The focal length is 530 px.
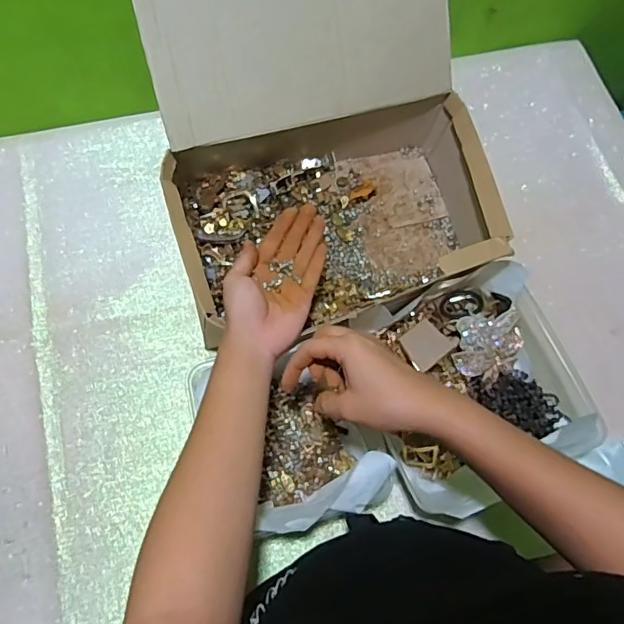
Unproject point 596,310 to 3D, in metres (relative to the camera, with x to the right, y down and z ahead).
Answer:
(0.325, -0.004, 0.641)

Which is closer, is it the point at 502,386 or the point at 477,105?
the point at 502,386

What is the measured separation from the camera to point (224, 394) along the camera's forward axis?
1.360 feet

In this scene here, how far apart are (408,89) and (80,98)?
0.390m

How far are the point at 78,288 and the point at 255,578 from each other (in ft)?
1.167

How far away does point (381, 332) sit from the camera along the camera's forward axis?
0.560 metres

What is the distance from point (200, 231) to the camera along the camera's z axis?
58.8 cm

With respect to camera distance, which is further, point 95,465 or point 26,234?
point 26,234

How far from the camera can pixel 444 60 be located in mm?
564

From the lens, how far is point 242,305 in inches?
17.40

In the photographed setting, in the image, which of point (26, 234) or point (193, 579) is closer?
point (193, 579)

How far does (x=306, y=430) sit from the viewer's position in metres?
0.529

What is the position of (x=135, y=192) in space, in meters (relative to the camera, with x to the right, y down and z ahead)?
(-0.220, -0.148, 0.635)

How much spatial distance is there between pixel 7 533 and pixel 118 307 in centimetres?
24.3

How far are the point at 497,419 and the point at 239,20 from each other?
0.443 m

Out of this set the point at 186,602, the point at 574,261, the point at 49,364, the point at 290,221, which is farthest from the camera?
the point at 574,261

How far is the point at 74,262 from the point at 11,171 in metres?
0.156

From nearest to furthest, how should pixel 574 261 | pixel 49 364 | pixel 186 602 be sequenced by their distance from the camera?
pixel 186 602 → pixel 49 364 → pixel 574 261

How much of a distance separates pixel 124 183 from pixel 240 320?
31.3 centimetres

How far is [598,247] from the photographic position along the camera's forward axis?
66.3 cm

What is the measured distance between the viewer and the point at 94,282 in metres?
0.593

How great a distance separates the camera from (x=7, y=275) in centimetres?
58.7

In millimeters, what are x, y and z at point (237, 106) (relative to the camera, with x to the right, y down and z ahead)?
(-79, -216, 541)
